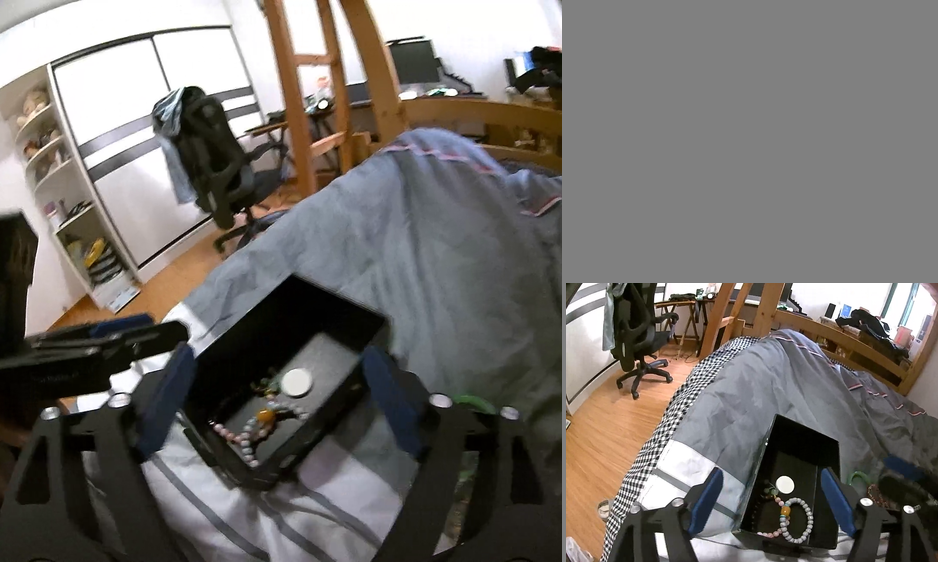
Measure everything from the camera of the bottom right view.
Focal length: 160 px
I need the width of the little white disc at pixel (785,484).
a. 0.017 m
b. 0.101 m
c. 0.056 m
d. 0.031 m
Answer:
d
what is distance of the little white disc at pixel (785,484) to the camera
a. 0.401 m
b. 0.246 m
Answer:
b
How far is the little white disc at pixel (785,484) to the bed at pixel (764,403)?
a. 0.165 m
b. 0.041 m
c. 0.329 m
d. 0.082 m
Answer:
a
